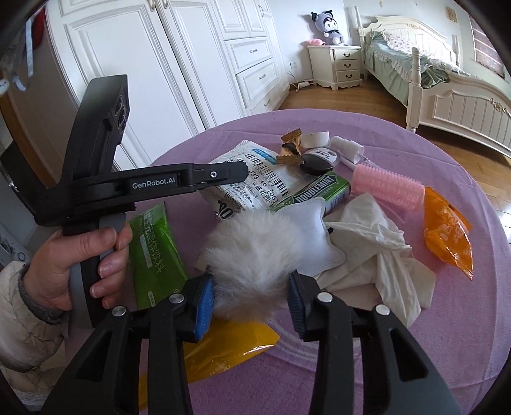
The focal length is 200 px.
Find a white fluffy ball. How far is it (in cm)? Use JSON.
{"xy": [254, 250], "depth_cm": 10.6}
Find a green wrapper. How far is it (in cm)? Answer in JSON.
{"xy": [158, 271], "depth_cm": 16.2}
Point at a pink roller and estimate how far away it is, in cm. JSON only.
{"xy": [400, 191], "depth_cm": 13.4}
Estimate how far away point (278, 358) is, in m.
0.103
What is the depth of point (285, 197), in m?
0.170
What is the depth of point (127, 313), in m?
0.064
